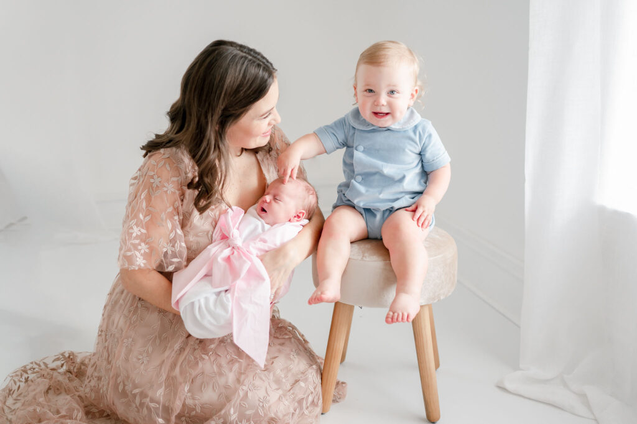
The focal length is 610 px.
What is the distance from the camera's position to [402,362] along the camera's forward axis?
7.22ft

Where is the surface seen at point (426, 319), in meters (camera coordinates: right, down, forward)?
(0.31, 0.31, 1.77)

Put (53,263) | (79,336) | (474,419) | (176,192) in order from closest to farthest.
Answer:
(176,192) < (474,419) < (79,336) < (53,263)

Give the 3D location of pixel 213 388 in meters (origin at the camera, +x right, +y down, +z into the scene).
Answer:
(-0.28, 0.47, 1.63)

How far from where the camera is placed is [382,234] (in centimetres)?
174

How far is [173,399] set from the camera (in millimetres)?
1630

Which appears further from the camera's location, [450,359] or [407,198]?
[450,359]

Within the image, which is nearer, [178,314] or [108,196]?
[178,314]

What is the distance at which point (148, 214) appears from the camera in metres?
1.56

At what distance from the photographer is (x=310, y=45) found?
335 cm

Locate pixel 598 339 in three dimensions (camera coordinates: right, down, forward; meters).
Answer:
(0.91, 0.41, 1.99)

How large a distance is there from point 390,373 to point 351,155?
794 millimetres

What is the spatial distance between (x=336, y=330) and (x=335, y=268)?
0.26 m

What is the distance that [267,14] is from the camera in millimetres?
3223

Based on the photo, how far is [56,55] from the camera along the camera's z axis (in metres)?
2.89

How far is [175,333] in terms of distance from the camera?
167 cm

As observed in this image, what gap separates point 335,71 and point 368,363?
72.2 inches

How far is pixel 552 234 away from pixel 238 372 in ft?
3.47

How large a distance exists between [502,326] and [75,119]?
2.26 metres

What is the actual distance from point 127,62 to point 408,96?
1925mm

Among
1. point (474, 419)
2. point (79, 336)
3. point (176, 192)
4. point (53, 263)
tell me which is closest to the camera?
point (176, 192)

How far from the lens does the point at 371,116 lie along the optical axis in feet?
5.71
